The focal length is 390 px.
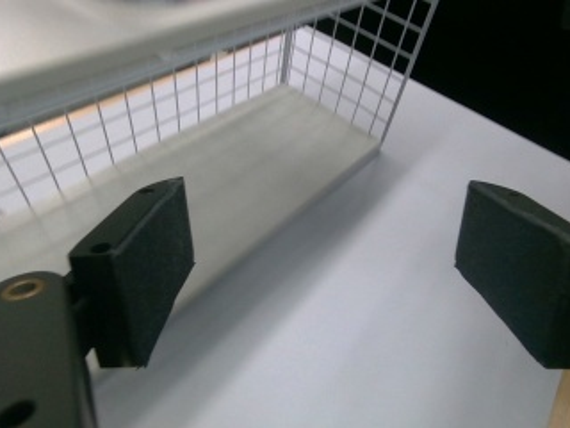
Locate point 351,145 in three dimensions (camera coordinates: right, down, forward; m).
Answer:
(0.074, -0.075, 0.422)

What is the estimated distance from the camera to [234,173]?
1.215ft

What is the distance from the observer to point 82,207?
1.058ft

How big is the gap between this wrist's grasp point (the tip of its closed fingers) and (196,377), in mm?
198

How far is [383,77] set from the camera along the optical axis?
21.89 inches

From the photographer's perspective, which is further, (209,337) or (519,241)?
(209,337)

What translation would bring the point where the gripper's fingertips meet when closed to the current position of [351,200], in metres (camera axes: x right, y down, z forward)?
(0.054, -0.016, 0.278)

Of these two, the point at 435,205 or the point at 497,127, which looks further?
the point at 497,127

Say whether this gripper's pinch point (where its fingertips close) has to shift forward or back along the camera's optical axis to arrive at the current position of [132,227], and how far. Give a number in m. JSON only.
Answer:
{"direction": "back", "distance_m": 0.032}

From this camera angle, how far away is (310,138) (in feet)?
1.387

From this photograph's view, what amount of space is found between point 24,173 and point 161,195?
0.334 m

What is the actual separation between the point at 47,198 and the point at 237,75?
0.926ft

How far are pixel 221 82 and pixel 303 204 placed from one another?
229 mm

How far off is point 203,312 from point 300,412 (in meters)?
0.098

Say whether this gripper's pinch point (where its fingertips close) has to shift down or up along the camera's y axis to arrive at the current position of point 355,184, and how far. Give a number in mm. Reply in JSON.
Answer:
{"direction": "up", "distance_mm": 33}

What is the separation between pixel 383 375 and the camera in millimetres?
276

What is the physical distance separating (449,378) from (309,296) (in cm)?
12.0

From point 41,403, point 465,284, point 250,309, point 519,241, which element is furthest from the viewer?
point 465,284

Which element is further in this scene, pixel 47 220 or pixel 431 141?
pixel 431 141

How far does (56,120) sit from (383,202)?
351mm

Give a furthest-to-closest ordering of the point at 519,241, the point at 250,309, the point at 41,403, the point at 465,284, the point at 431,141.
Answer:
the point at 431,141 → the point at 465,284 → the point at 250,309 → the point at 519,241 → the point at 41,403

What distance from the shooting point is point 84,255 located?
2.76 inches

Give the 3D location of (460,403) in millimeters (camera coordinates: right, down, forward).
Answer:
(125, 135, 269)

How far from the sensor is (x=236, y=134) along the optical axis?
410 millimetres

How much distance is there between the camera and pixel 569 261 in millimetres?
70

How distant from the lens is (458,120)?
514mm

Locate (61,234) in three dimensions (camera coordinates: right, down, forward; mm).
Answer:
(-172, 16, 304)
